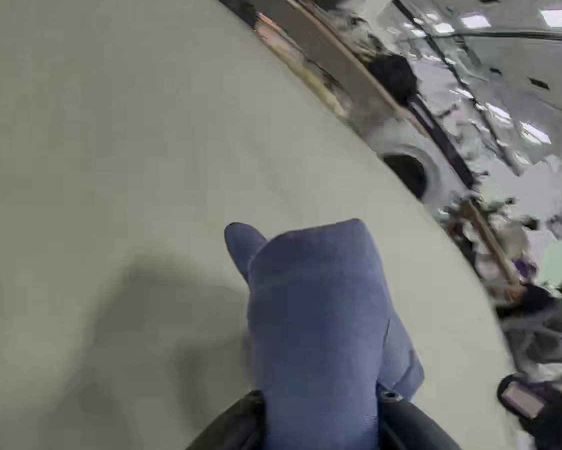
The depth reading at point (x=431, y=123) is one hundred fifteen centimetres.
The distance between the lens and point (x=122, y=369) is twelve centimetres.
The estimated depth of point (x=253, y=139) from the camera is thirty-five centimetres.
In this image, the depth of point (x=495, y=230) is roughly one hundred forty-two centimetres.
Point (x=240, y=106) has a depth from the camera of thirty-eight centimetres.
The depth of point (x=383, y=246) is forty-six centimetres.
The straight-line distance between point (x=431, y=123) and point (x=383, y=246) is one hundred centimetres.
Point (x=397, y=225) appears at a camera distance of sixty-one centimetres.
